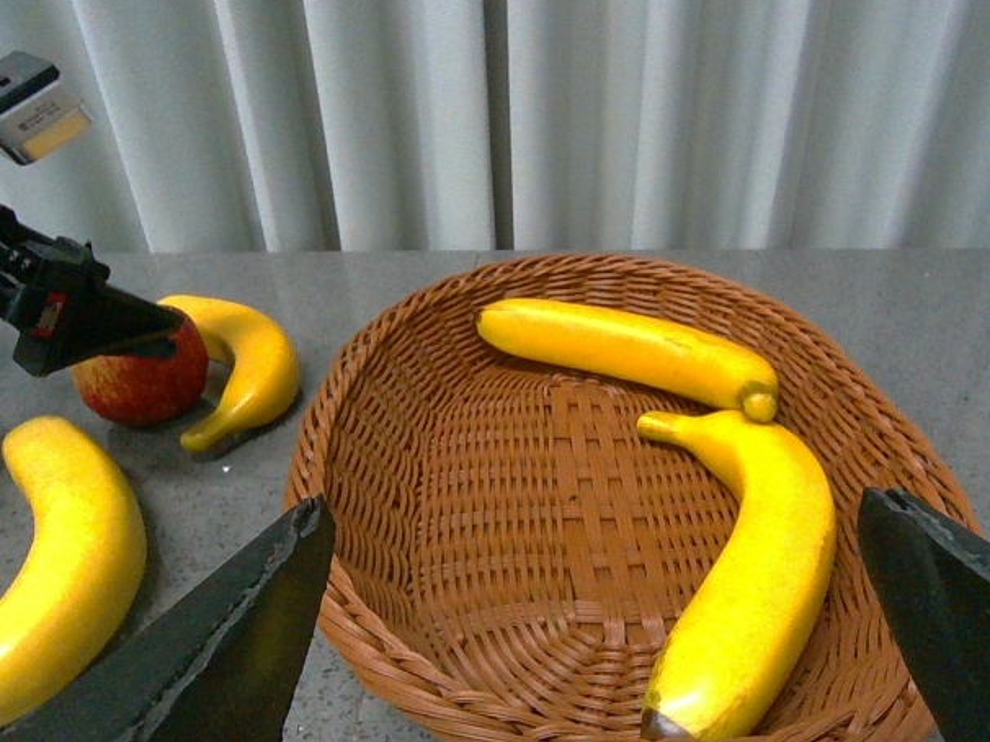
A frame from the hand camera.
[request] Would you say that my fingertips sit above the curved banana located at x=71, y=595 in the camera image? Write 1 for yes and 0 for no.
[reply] 1
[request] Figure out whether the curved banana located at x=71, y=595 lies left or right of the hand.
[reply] left
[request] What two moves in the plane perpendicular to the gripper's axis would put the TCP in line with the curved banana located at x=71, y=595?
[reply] 6.9 inches to the left, 4.9 inches down
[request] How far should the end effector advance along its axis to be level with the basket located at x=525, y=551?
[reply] 5.1 inches
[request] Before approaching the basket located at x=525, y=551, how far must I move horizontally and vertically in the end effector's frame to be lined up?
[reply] 0.3 inches to the left, 5.7 inches down
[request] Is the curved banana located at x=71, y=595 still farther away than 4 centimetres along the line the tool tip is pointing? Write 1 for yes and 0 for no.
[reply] 1
